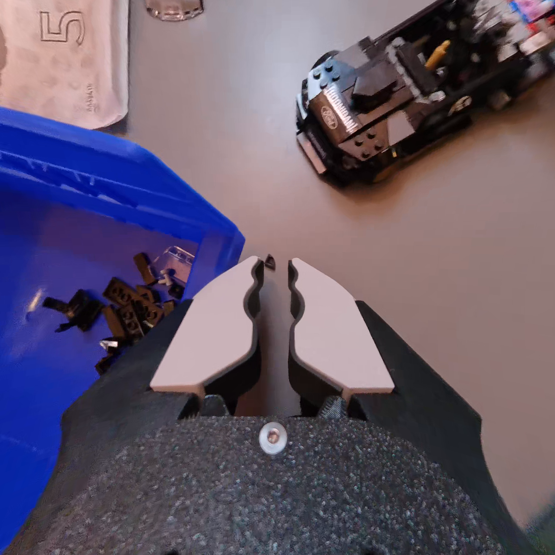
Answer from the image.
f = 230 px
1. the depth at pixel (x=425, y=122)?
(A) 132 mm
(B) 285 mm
A
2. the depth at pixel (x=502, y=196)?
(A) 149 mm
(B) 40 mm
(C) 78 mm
A
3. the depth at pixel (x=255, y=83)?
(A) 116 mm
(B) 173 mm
B
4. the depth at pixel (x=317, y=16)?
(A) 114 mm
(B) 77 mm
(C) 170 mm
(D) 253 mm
C
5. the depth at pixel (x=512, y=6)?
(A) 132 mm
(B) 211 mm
A
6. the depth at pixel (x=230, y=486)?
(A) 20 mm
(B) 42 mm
B
